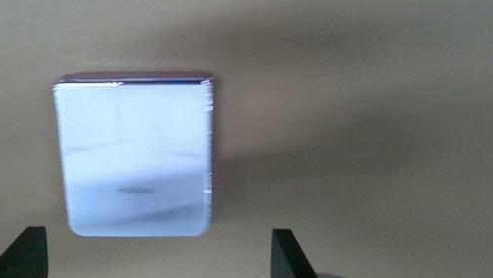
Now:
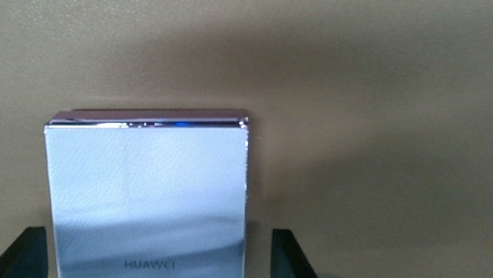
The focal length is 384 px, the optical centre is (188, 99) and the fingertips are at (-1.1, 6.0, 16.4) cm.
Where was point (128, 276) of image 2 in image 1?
[121, 200]
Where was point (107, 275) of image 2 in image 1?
[104, 199]
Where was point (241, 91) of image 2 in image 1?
[209, 58]
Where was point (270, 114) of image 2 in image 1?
[230, 76]
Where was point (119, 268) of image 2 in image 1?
[113, 194]
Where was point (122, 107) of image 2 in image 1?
[114, 70]
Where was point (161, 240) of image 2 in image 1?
[145, 171]
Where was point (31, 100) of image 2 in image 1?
[42, 66]
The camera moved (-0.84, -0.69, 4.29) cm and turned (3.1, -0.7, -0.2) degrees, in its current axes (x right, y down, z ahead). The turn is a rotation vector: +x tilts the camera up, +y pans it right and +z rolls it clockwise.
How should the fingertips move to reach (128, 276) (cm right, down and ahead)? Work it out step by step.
Same point in image 1: (121, 200)
Lens distortion: small
Corrected for the turn = (121, 200) rotated by (-3.1, 0.7, 0.2) degrees = (124, 222)
Shift in y = 222 - 276 = -54 px
Pixels from centre = 222 - 99 = 123 px
Depth = (focal length · move down - pixels from centre · move ahead) / shift = (384 · (-0.69) - 123 · 4.29) / (-54) = (-264.96 - 527.67) / (-54) = -792.63 / (-54) = 14.7 cm
Right of the camera = (x - centre x) · depth / focal length = (128 - 188) · 14.7 / 384 = -2.3 cm
Down from the camera = (y - centre y) · depth / focal length = (276 - 99) · 14.7 / 384 = 6.8 cm
From the fingertips = (right, down, depth) - fingertips = (-2.3, 6.8, 14.7) - (-1.1, 6.0, 16.4) = (-1.2, 0.8, -1.7) cm
Between the fingers? yes
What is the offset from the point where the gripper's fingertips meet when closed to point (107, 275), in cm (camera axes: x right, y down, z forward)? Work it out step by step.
Same point in image 1: (104, 199)
Lens distortion: small
Corrected for the turn = (104, 199) rotated by (-3.1, 0.7, 0.2) degrees = (107, 221)
Shift in y = 221 - 275 = -54 px
Pixels from centre = 221 - 99 = 122 px
Depth = (focal length · move down - pixels from centre · move ahead) / shift = (384 · (-0.69) - 122 · 4.29) / (-54) = (-264.96 - 523.38) / (-54) = -788.34 / (-54) = 14.6 cm
Right of the camera = (x - centre x) · depth / focal length = (107 - 188) · 14.6 / 384 = -3.1 cm
Down from the camera = (y - centre y) · depth / focal length = (275 - 99) · 14.6 / 384 = 6.7 cm
From the fingertips = (right, down, depth) - fingertips = (-3.1, 6.7, 14.6) - (-1.1, 6.0, 16.4) = (-2.0, 0.7, -1.8) cm
Between the fingers? maybe
